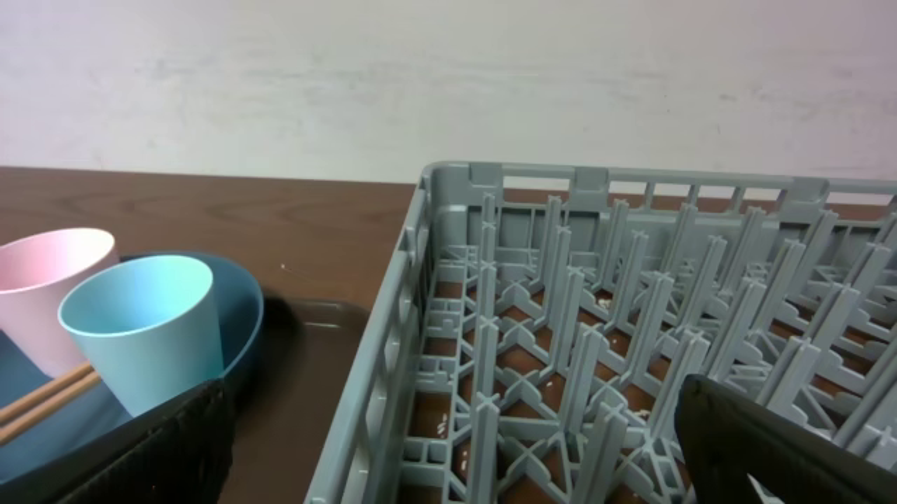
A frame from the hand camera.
Input: How far back from the lens is the brown tray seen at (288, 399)? (in centimeters) Just the number.
Output: 30.2
Input: Sideways distance, fingertips to the brown tray? (in centimeters)
Output: left: 10.5
Input: The light blue cup within 20 centimetres of the fingers' ends? (yes/no)
Output: No.
